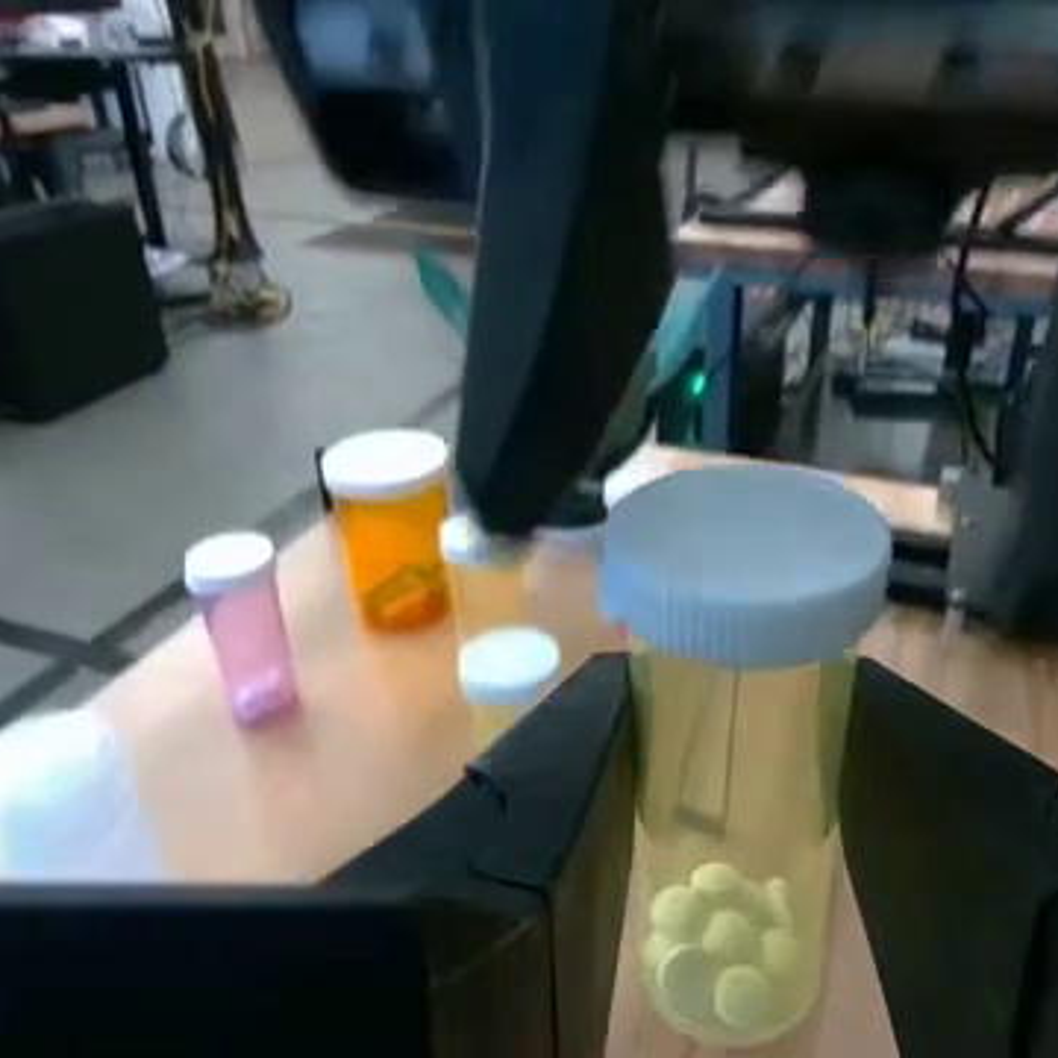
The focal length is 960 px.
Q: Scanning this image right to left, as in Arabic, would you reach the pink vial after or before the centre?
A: After
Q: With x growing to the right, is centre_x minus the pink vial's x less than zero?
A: No
